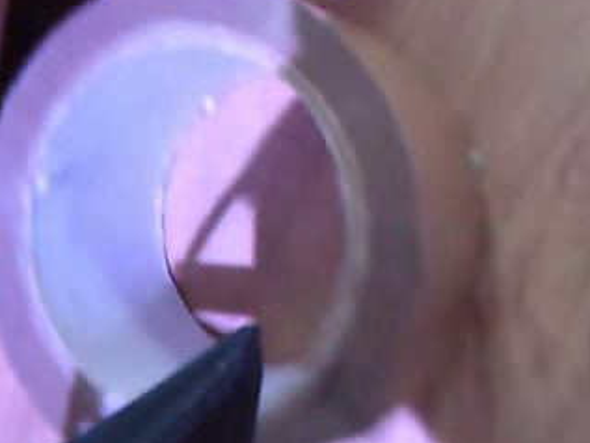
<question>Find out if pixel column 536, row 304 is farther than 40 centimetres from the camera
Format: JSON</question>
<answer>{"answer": false}</answer>
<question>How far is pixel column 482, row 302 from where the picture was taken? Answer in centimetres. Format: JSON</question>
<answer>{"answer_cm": 20.0}</answer>
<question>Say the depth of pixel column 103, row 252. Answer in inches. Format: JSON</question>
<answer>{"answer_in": 8.4}</answer>
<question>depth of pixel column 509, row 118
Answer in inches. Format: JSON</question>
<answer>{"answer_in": 7.7}</answer>
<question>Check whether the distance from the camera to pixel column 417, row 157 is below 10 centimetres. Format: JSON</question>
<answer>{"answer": false}</answer>
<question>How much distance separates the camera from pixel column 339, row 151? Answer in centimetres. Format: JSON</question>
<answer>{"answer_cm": 16.0}</answer>
